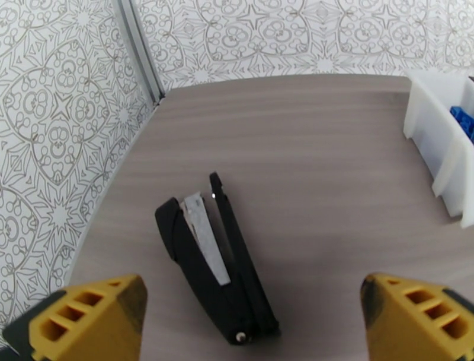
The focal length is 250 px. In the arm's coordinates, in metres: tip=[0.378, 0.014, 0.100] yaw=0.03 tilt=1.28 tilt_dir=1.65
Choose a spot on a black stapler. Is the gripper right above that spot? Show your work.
Black stapler: at (216, 255)
Going straight down, the gripper lands at: (267, 322)
Offset right in the image ~ -0.036 m
Offset up in the image ~ 0.053 m
Image right, in the arm's axes = (cos(yaw), sin(yaw)) = (cos(0.03), sin(0.03)) = (1.000, 0.030)
Image up, in the arm's axes = (-sin(yaw), cos(yaw)) = (-0.030, 1.000)
Move = offset right * image right + offset up * image up = -0.036 * (1.000, 0.030) + 0.053 * (-0.030, 1.000) = (-0.038, 0.052) m
New position = tip + move = (0.378, 0.014) + (-0.038, 0.052) = (0.340, 0.066) m
Length of the move = sqrt((-0.038)**2 + 0.052**2) = 0.064 m
Lined up (within 0.02 m)? 0.064 >= 0.02, so no
